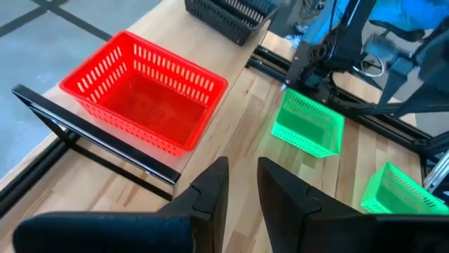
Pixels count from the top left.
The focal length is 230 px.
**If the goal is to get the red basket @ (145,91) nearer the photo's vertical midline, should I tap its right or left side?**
left

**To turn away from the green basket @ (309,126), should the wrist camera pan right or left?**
left

